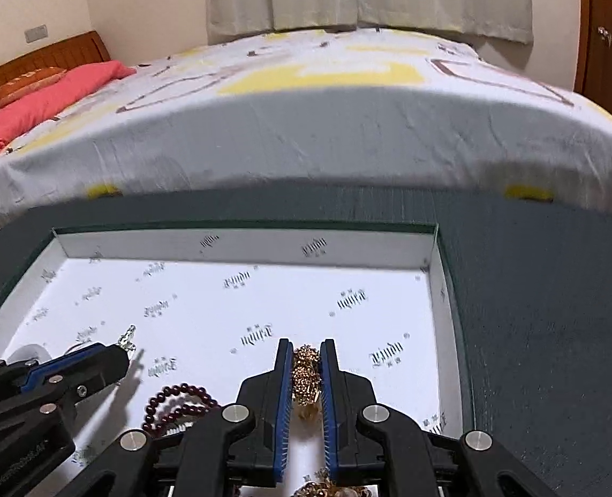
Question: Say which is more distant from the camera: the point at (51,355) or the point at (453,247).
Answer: The point at (453,247).

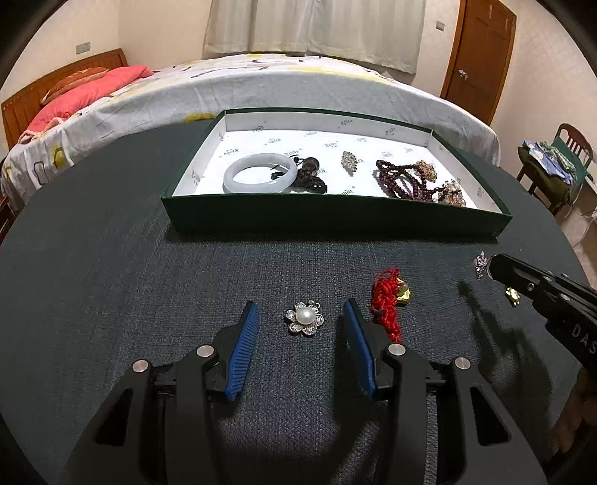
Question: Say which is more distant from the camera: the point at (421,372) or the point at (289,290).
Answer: The point at (289,290).

